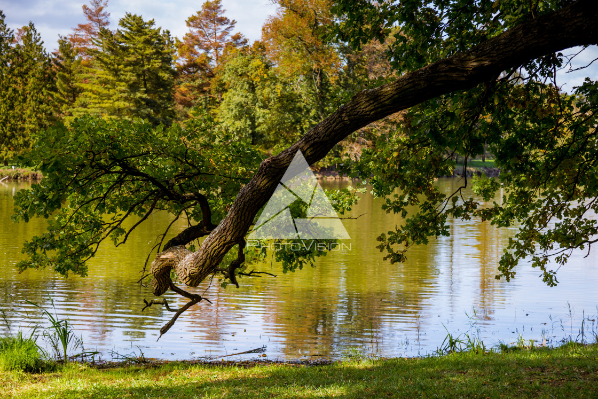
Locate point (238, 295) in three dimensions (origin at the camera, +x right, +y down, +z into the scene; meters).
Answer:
(-1.35, 2.15, 11.45)

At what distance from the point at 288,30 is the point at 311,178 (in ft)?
85.6

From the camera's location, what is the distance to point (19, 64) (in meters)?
51.3

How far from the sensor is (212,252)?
5.02 metres

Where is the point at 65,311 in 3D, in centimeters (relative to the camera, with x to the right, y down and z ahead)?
(-443, 212, 968)

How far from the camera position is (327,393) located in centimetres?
473

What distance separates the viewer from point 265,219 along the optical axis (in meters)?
6.71

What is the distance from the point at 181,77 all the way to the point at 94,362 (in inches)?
2066

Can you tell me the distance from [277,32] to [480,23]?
26539 millimetres

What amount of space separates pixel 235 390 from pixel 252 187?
2.02 meters

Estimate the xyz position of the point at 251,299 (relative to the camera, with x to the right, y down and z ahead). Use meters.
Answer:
(-1.02, 2.17, 11.05)

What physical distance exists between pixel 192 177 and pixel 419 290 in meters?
6.99

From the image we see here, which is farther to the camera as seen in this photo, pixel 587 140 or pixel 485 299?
pixel 485 299

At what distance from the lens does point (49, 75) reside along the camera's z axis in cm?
5331

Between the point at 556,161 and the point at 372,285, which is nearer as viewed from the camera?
the point at 556,161

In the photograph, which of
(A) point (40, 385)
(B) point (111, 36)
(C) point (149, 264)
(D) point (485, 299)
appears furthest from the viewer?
(B) point (111, 36)

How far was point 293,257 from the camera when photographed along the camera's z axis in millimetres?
6953

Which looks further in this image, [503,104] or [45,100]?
[45,100]

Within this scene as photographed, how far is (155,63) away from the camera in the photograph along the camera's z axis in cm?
4709

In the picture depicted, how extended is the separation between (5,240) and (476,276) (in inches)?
578

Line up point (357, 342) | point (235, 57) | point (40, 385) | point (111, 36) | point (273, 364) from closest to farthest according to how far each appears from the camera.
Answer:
1. point (40, 385)
2. point (273, 364)
3. point (357, 342)
4. point (235, 57)
5. point (111, 36)

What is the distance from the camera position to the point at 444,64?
4.03 meters

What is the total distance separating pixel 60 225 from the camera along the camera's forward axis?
267 inches
